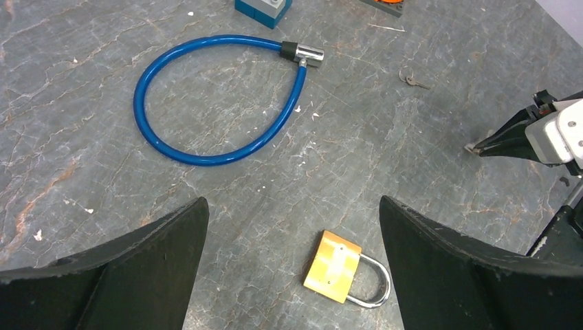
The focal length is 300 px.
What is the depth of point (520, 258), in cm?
7.5
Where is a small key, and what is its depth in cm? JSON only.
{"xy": [410, 79], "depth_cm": 46.1}
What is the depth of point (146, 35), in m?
0.387
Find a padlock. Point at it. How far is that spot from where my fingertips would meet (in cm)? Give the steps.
Where the fingertips would meet: pixel (292, 203), depth ≈ 14.9 cm
Padlock: pixel (339, 254), depth ≈ 33.4 cm
Ahead = object depth - fingertip depth = 33.4 - 14.9 = 18.5 cm
Right of the fingertips ≈ 5.0 cm
Down from the fingertips ≈ 8.1 cm
Total distance = √(ahead² + right² + down²) = √(18.5² + 5.0² + 8.1²) = 20.8 cm
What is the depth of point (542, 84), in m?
0.533
